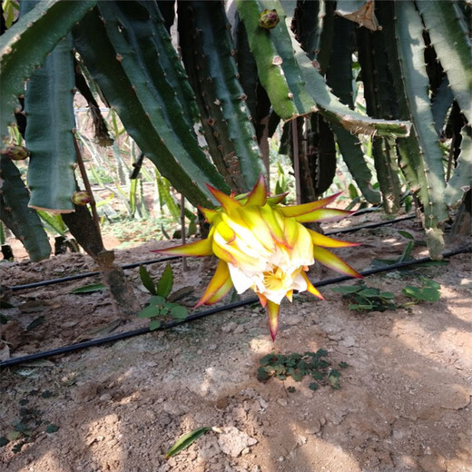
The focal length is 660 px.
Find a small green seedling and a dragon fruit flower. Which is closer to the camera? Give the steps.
Small green seedling: pixel (300, 368), depth ≈ 100.4 cm
Dragon fruit flower: pixel (265, 248), depth ≈ 69.5 cm
Depths: 69.5 < 100.4
Closer to the camera: dragon fruit flower
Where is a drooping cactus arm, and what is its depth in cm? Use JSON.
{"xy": [141, 108], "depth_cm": 88.1}
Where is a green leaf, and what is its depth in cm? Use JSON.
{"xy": [186, 440], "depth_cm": 90.1}
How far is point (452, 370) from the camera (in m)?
1.014
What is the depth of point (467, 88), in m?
1.058
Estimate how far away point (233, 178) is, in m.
0.958
